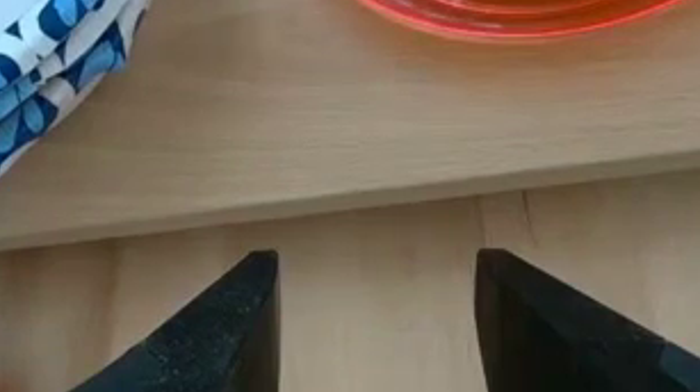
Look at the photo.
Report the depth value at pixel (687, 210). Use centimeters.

23.9cm

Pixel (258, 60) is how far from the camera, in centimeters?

24.2cm

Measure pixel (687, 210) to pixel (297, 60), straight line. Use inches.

5.2in

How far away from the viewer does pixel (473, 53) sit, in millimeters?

223mm

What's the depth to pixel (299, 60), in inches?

9.4in

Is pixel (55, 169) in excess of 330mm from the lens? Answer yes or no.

no

